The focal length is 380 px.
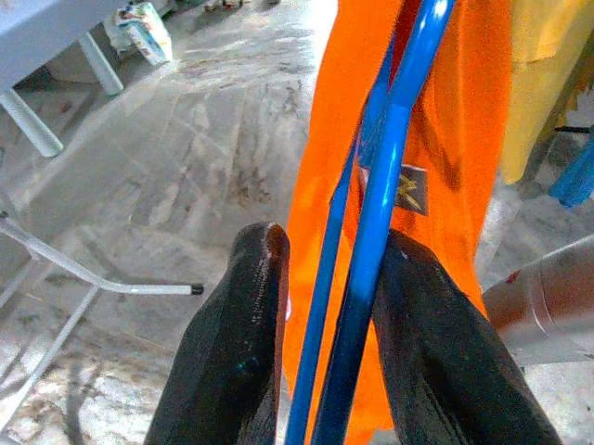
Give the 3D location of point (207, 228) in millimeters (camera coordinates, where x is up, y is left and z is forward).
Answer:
(-20, 267, 1090)

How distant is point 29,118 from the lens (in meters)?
1.302

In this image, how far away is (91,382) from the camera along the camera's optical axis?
85.6 cm

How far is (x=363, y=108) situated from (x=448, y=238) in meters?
0.050

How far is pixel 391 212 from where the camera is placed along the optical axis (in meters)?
0.084

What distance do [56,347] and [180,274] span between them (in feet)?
1.024

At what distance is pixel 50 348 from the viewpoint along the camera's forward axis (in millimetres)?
839

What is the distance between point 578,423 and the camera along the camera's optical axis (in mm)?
736

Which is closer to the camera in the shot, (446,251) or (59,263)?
(446,251)

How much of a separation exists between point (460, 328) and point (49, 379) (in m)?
1.075

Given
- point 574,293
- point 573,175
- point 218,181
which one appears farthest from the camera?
point 218,181

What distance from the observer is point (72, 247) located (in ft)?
3.624

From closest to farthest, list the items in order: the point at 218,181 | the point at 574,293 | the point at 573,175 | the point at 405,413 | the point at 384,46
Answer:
the point at 405,413
the point at 384,46
the point at 574,293
the point at 573,175
the point at 218,181

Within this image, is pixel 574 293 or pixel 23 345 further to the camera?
pixel 23 345

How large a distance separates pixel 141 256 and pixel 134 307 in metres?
0.159

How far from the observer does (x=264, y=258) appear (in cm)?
7.7

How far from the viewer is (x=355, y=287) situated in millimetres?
84

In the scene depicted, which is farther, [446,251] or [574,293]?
[574,293]

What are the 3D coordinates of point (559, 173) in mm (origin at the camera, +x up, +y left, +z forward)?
(142, -772, 1107)

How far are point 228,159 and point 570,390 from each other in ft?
3.612

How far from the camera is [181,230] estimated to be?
1.096m

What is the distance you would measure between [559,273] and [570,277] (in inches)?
0.48

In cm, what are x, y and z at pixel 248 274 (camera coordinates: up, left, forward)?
(-1.0, 1.0, 7.3)
